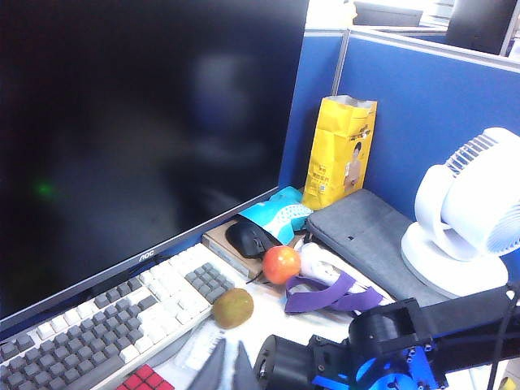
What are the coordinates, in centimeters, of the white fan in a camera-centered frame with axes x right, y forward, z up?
(34.9, 64.9, -5.4)
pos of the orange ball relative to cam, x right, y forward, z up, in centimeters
(2.6, 70.6, -13.1)
